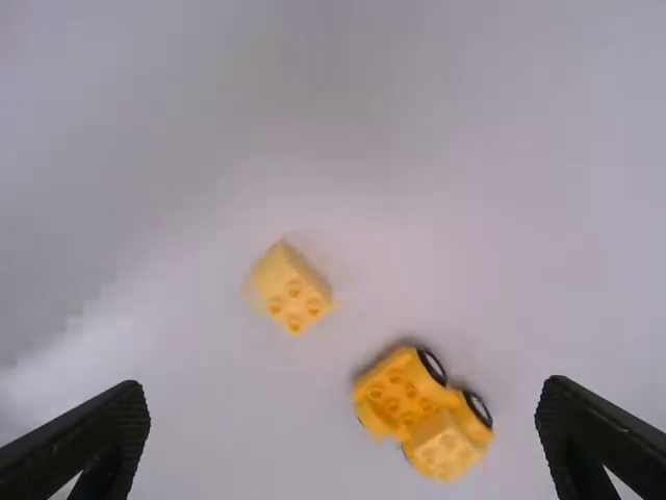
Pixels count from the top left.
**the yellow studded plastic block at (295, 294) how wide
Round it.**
5 centimetres

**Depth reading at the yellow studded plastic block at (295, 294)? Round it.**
23 centimetres

